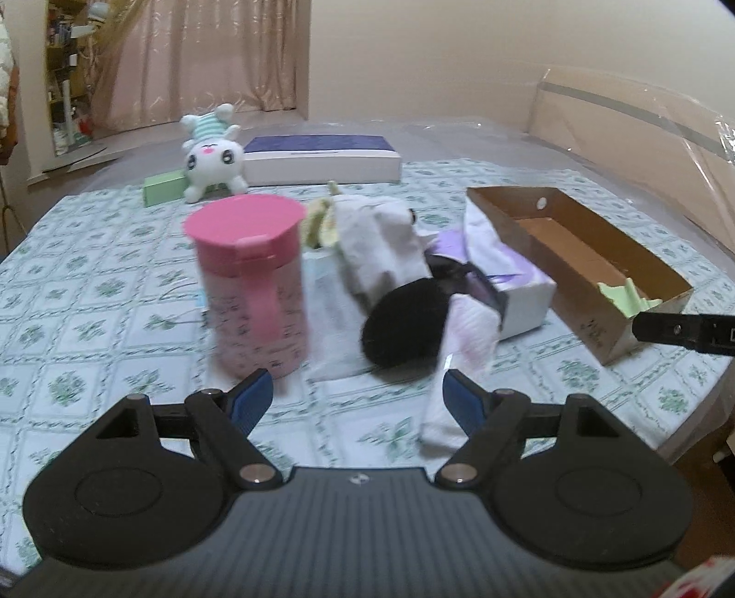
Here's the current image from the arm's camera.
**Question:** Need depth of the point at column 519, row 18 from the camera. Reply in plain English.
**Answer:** Measured from the camera, the point at column 519, row 18 is 120.1 cm away.

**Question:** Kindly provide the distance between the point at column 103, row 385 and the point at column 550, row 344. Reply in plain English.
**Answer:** The 3D distance between the point at column 103, row 385 and the point at column 550, row 344 comes to 44.7 cm.

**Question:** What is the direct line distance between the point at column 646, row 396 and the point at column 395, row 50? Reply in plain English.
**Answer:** The estimated distance from the point at column 395, row 50 to the point at column 646, row 396 is 154.9 cm.

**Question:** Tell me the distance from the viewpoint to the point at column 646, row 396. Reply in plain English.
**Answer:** The estimated depth of the point at column 646, row 396 from the camera is 26.3 cm.

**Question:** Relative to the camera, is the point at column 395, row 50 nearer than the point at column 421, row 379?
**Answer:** no

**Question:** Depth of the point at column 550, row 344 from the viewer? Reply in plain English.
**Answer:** The camera is separated from the point at column 550, row 344 by 32.5 cm.

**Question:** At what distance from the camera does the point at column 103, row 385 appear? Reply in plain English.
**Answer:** The photo places the point at column 103, row 385 at a depth of 24.4 cm.

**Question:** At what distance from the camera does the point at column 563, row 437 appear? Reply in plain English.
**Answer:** The z-distance from the camera to the point at column 563, row 437 is 6.8 cm.

